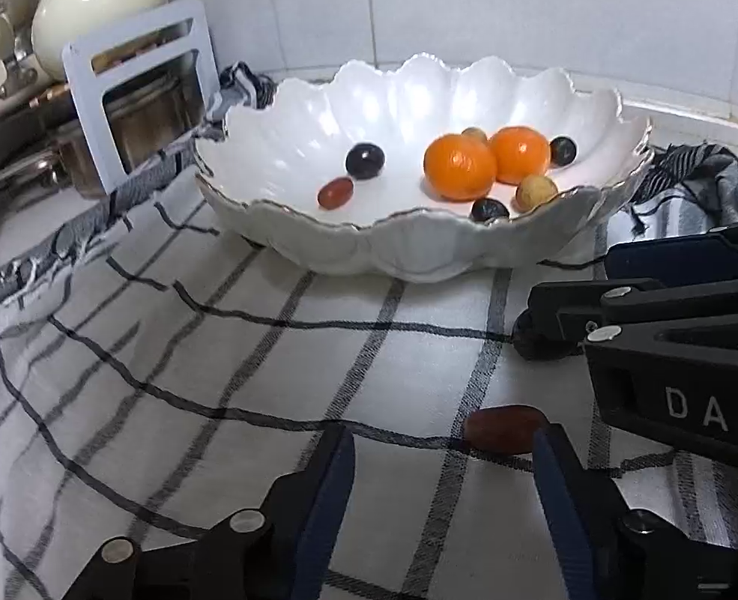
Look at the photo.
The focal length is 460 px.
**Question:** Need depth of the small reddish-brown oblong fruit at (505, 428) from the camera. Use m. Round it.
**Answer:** 0.16 m

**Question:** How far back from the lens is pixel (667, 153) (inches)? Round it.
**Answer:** 11 in

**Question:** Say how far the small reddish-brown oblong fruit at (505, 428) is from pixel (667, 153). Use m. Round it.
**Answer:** 0.27 m

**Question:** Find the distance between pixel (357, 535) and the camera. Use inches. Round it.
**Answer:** 6 in

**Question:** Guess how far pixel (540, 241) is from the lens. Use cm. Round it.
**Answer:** 19 cm

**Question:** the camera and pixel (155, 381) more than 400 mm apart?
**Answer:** Nope

